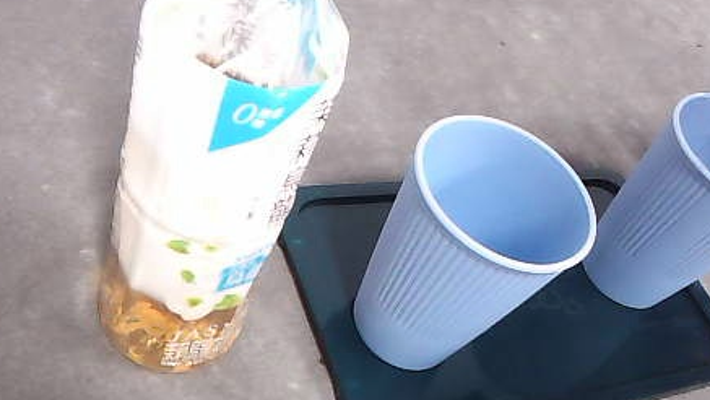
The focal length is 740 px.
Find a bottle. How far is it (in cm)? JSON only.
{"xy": [242, 44], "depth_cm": 20.0}
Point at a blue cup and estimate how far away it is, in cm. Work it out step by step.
Pixel: (493, 215)
Edge pixels: (354, 304), (558, 155)
Apparent span = √((558 - 354)² + (304 - 155)²) = 253 px
Physical span ≈ 11.6 cm
Distance from the camera = focal length · physical span / apparent span = 740 · 11.6 / 253 = 33.9 cm
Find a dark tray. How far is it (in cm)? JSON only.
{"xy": [571, 356], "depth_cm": 40.9}
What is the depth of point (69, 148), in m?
0.386
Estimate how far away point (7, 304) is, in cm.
33.0
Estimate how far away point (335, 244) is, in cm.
39.9
